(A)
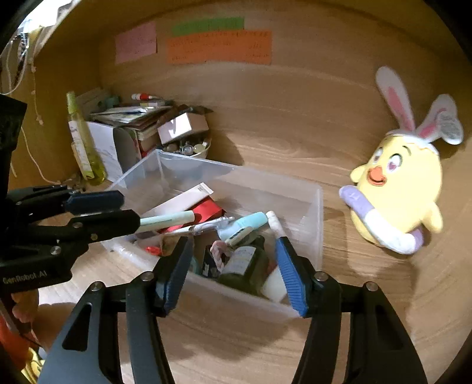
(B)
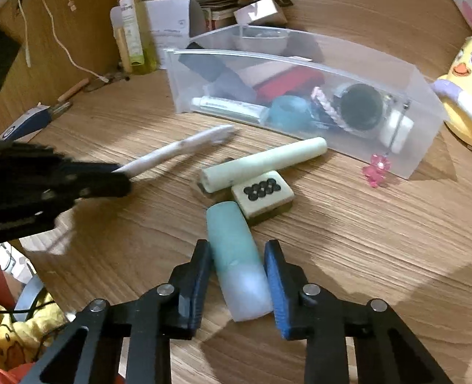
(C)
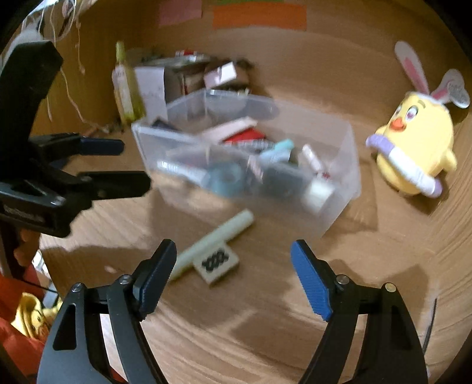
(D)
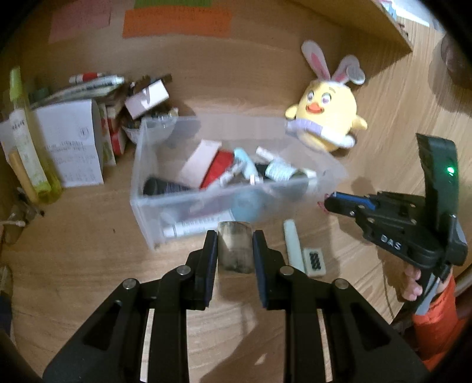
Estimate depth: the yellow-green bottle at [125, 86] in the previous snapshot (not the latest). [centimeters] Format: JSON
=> {"value_cm": 29.2}
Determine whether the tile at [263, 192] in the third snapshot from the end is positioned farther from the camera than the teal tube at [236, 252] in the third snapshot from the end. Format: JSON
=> {"value": true}
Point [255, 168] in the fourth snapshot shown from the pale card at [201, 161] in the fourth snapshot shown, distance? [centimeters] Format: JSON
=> {"value_cm": 8.6}
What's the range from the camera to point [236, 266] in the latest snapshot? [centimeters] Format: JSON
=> {"value_cm": 10.5}
